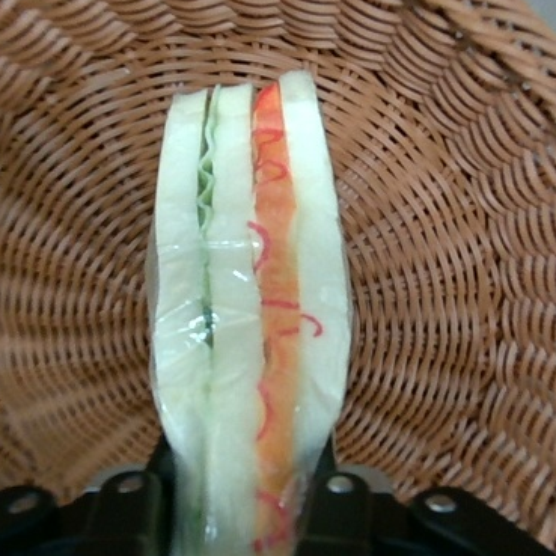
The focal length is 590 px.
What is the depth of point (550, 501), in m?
0.210
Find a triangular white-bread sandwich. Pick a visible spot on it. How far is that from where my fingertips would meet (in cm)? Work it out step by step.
Where the fingertips would meet: pixel (253, 439), depth ≈ 16.3 cm
Triangular white-bread sandwich: pixel (247, 335), depth ≈ 13.6 cm
Ahead = object depth - fingertip depth = 13.6 - 16.3 = -2.7 cm
Right of the fingertips ≈ 0.1 cm
Down from the fingertips ≈ -3.3 cm
Total distance = sqrt(ahead^2 + right^2 + down^2) = sqrt((-2.7)^2 + 0.1^2 + (-3.3)^2) = 4.3 cm
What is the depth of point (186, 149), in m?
0.152
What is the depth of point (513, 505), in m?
0.219
